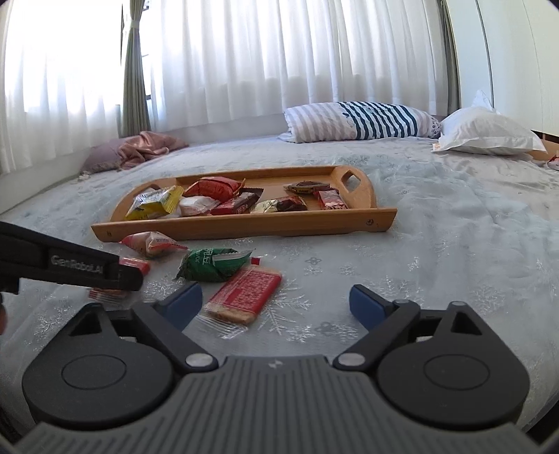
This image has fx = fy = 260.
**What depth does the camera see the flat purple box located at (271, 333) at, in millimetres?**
can't see any flat purple box

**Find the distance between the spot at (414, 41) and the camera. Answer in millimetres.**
1331

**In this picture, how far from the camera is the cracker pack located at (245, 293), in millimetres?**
173

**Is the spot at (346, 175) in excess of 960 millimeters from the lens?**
nope

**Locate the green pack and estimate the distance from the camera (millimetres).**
(213, 265), 189 millimeters

